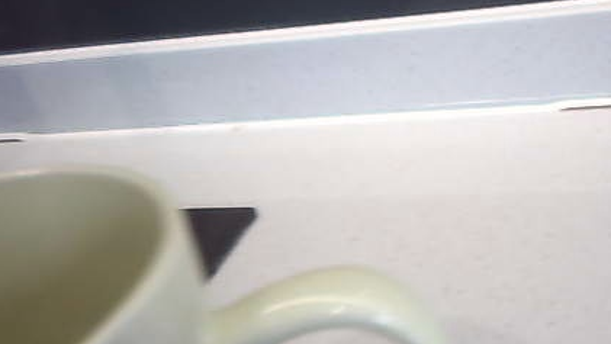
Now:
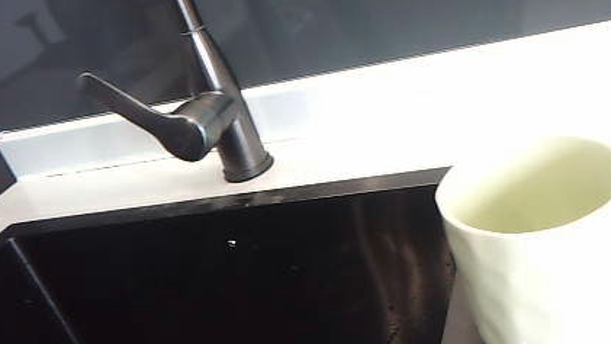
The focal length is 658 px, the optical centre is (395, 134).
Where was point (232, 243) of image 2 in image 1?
out of view
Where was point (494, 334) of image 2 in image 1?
out of view
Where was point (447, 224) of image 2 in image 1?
out of view
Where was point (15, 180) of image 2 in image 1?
out of view
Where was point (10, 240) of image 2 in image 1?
out of view
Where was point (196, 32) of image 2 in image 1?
out of view
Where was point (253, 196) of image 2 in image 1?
out of view
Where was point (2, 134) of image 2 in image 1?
out of view
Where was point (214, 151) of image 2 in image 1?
out of view
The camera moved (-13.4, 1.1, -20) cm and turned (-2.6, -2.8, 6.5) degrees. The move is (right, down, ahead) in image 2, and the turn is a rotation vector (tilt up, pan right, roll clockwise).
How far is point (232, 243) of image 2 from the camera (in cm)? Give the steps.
Match in image 1: out of view, so can't triangulate
Depth by eye ≈ 56.7 cm
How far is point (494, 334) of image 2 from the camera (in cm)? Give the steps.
Match in image 1: out of view, so can't triangulate
Depth by eye ≈ 31.7 cm
